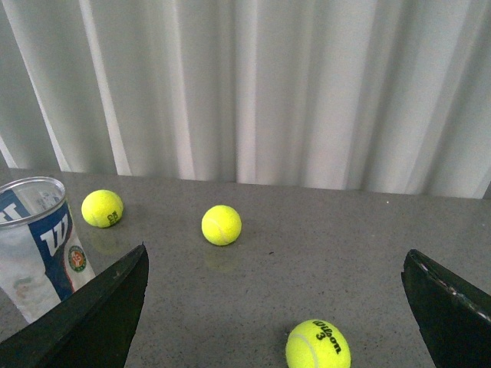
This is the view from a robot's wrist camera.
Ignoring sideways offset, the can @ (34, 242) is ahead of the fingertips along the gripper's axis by 4.5 inches.
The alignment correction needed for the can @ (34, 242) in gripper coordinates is 7.1 inches to the left and 3.6 inches down.
